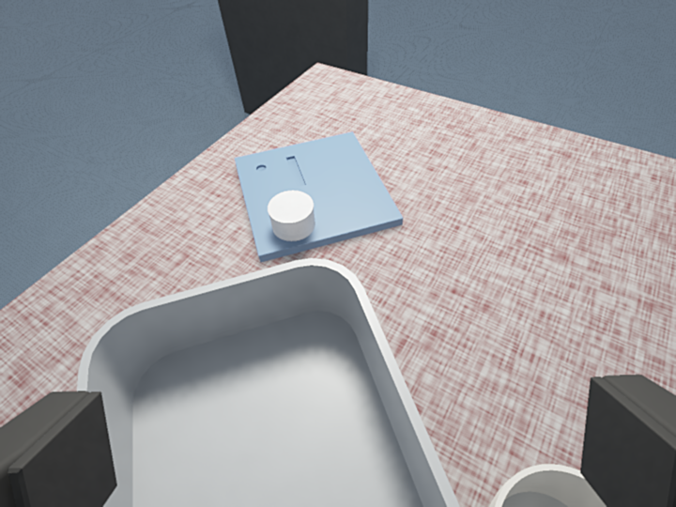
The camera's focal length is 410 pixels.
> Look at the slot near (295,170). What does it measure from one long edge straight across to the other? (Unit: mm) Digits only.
11
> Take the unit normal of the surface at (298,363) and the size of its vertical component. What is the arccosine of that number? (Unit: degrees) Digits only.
0
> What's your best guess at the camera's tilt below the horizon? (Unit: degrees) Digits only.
51
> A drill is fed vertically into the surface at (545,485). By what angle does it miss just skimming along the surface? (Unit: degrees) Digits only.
9
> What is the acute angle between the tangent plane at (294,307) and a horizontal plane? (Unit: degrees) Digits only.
90
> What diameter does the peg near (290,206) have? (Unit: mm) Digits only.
46
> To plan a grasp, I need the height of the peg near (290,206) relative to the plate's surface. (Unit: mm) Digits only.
27
